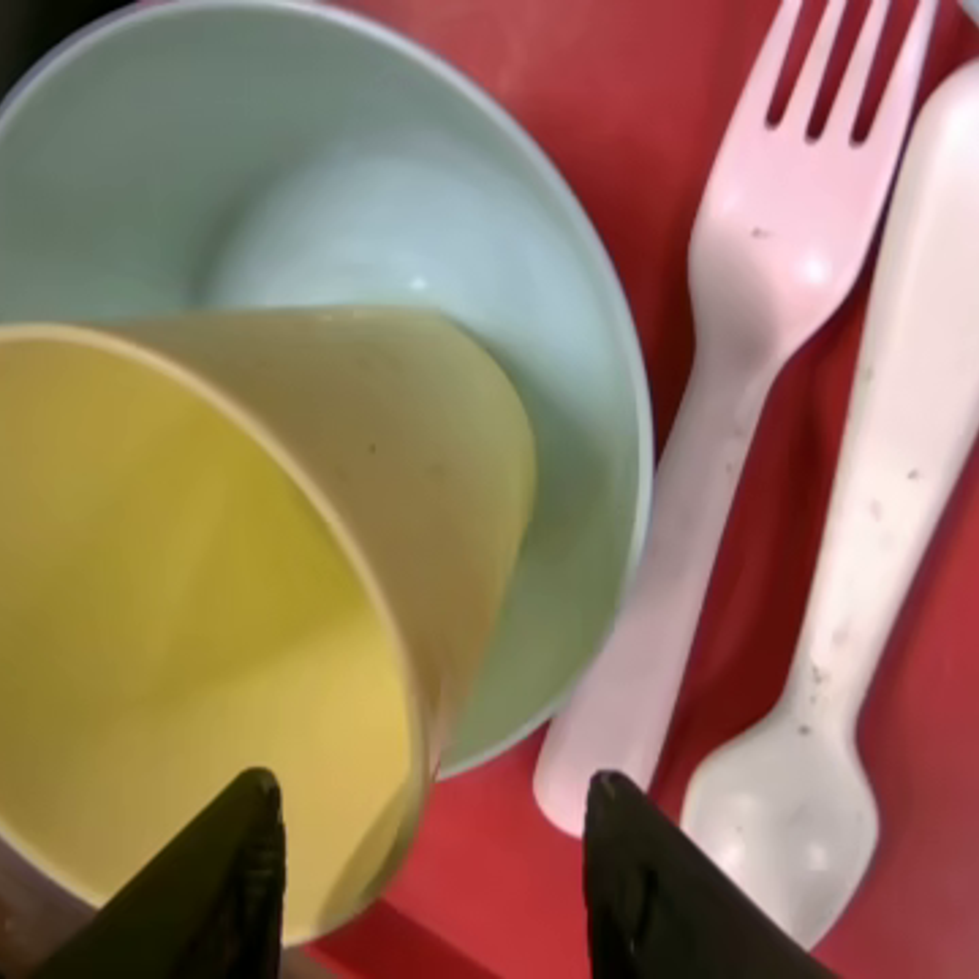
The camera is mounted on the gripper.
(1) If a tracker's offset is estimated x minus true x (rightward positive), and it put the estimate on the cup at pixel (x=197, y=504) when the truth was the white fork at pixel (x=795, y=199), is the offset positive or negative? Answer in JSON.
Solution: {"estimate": "negative"}
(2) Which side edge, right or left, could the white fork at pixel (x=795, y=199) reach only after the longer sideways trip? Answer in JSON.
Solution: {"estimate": "left"}
